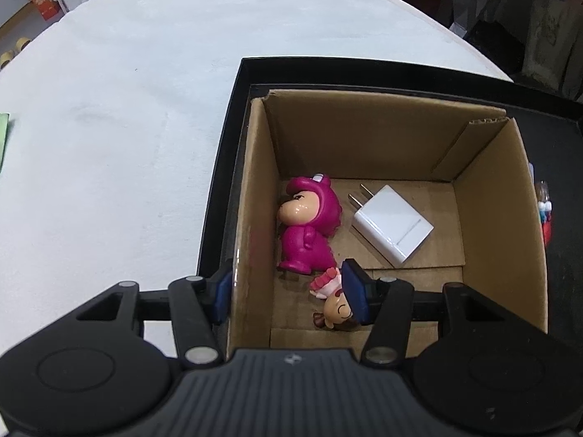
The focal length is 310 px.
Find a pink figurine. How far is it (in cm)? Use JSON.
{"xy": [308, 223], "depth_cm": 18.1}
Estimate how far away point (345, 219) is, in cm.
21.0
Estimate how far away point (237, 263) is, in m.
0.116
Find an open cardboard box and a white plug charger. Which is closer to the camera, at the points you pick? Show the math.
Open cardboard box: at (378, 132), depth ≈ 16.6 cm
White plug charger: at (392, 225), depth ≈ 18.7 cm
Compare the depths: 16.6 < 18.7
Closer: open cardboard box
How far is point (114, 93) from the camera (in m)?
0.285
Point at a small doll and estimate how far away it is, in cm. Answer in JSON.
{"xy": [335, 305], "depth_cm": 17.1}
